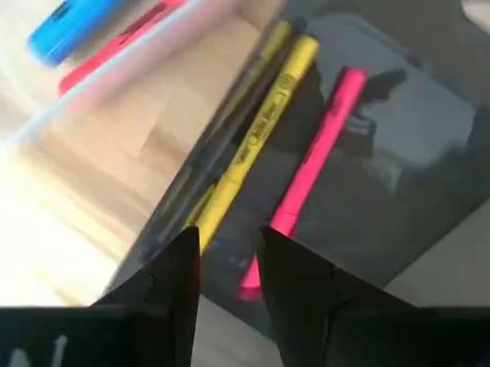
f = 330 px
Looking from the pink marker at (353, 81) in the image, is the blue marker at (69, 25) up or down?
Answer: up
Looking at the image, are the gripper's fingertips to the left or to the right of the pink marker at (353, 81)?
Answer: left
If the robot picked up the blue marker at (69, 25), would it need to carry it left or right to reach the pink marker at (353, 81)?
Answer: right
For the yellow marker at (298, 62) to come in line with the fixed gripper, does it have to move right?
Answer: no
